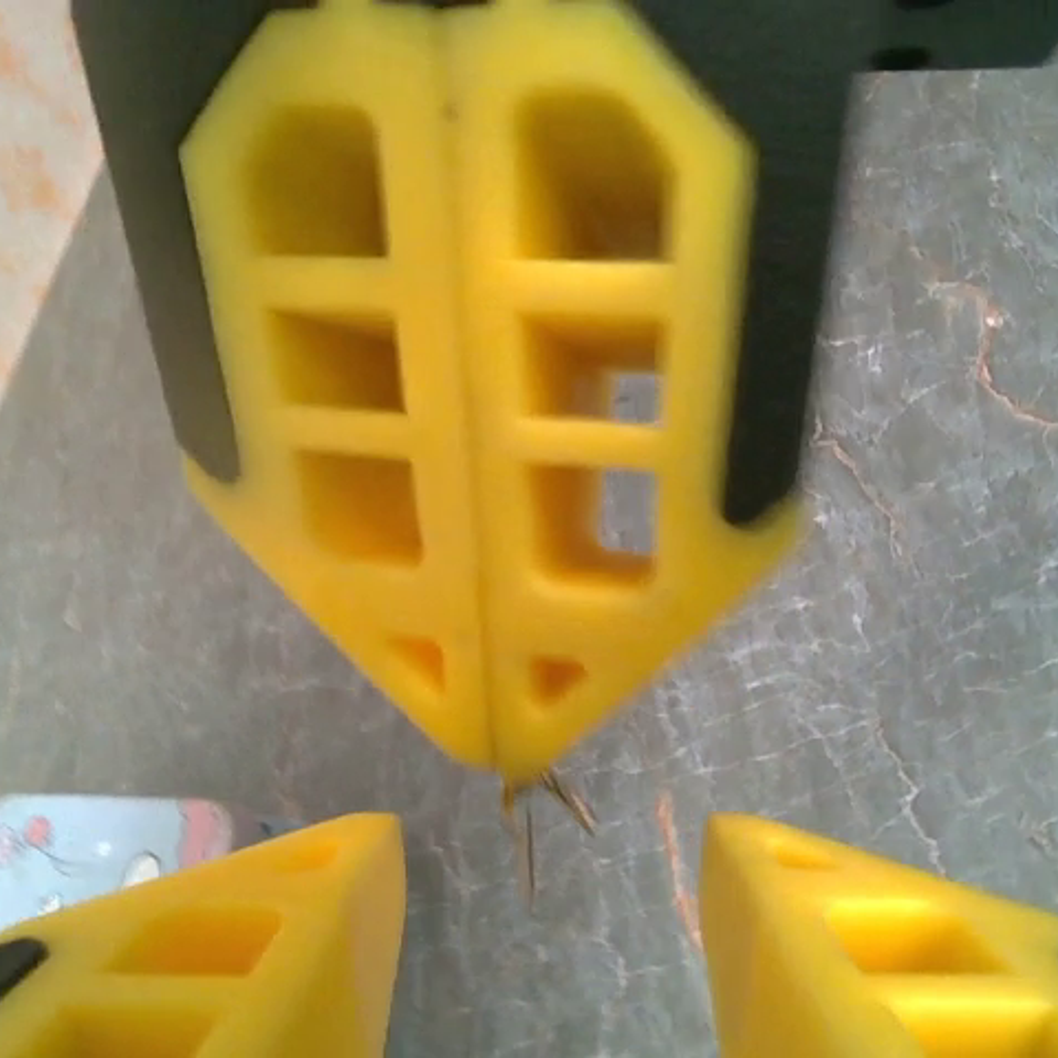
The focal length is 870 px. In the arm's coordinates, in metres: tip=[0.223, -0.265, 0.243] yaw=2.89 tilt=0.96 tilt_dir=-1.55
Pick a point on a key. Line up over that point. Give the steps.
Key: at (527, 821)
Going straight down, the gripper lands at: (816, 919)
Offset right in the image ≈ -0.104 m
Offset up in the image ≈ 0.038 m
Image right, in the arm's axes = (cos(yaw), sin(yaw)) = (cos(2.89), sin(2.89)) = (-0.969, 0.249)
Image up, in the arm's axes = (-sin(yaw), cos(yaw)) = (-0.249, -0.969)
Move = offset right · image right + offset up · image up = -0.104 · (-0.969, 0.249) + 0.038 · (-0.249, -0.969) = (0.091, -0.063) m
Goal = tip + move = (0.223, -0.265) + (0.091, -0.063) = (0.314, -0.328) m
Distance to move = √(0.091² + (-0.063)²) = 0.111 m
Already lined up (within 0.02 m)? 0.111 ≥ 0.02, so no
